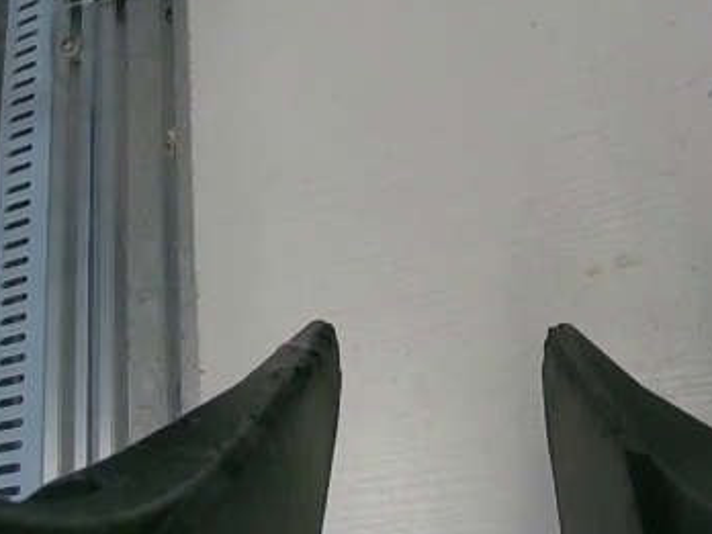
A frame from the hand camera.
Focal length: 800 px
Query: How much do the fingers need to go left or right to get in line with the metal rail located at x=89, y=160, in cm? No need to be exact.
Result: left: 19cm
